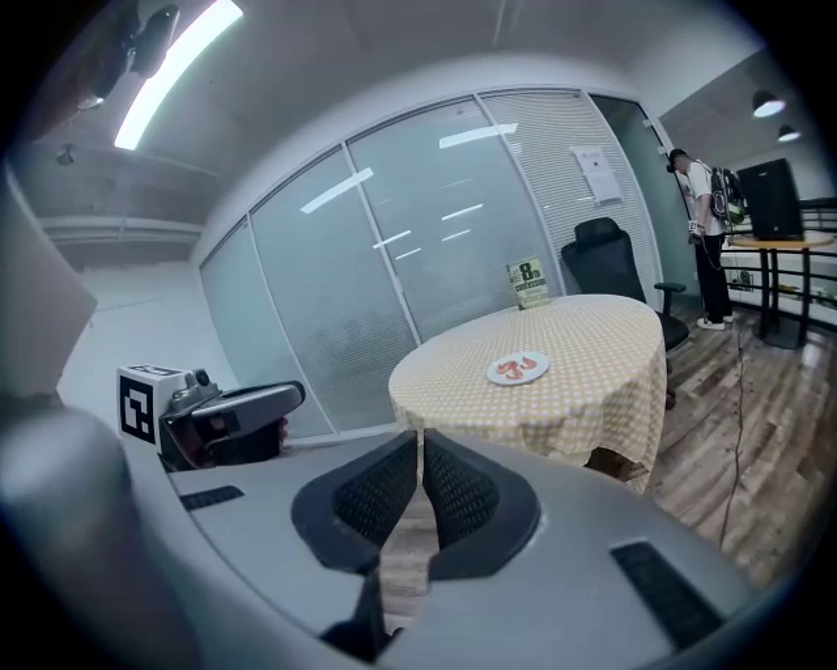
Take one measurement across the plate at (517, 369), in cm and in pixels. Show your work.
Real size ≈ 14.9 cm
Edge pixels: (486, 375), (548, 362)
Size in pixels = √((548 - 486)² + (375 - 362)²) = 63 px
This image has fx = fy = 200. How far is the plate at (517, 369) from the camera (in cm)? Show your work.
Depth = focal length × real size / size in pixels = 200 × 14.9 / 63 = 47.3 cm
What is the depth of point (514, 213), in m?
1.113
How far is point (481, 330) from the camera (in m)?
0.905
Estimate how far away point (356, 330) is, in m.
1.426
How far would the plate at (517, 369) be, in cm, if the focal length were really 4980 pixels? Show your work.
Depth = focal length × real size / size in pixels = 4980 × 14.9 / 63 = 1177.8 cm
